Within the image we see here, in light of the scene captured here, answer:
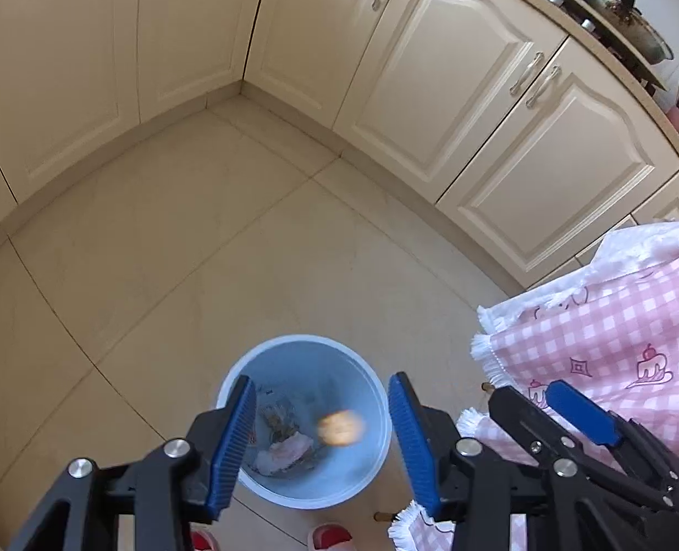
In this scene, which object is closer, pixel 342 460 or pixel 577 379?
pixel 577 379

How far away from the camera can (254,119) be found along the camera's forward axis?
108.0cm

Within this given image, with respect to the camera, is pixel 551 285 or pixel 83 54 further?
pixel 83 54

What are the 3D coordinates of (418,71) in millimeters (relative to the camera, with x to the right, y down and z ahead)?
(212, -534, 753)

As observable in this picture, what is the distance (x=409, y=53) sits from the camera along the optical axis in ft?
2.384

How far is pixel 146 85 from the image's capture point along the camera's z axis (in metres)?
0.718

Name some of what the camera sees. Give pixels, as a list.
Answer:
- peel [341,426]
- light blue bin [302,491]

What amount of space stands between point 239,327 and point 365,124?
68.9 cm

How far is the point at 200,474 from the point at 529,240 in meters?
1.018

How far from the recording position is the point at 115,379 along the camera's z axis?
559mm

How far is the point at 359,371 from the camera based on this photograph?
0.489 m

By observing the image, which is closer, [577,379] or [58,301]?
[577,379]

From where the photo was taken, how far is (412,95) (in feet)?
2.665

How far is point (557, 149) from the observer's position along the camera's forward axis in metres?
0.672

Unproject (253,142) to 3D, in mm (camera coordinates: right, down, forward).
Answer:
(-273, -438, 1019)

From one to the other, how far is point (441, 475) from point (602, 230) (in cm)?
95.4

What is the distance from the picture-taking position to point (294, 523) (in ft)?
1.773

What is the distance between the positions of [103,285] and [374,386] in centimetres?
63.0
